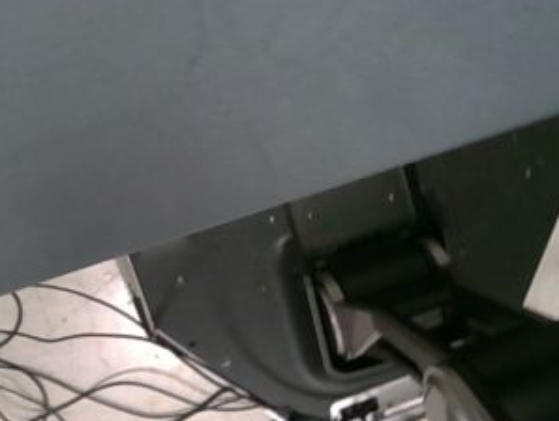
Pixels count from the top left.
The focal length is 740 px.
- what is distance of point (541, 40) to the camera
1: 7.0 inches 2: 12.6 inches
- 2
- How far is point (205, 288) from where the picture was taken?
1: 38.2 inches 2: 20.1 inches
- 1
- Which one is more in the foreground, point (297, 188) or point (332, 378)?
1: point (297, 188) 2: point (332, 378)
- 1
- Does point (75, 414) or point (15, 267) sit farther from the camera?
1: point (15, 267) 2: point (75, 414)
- 2
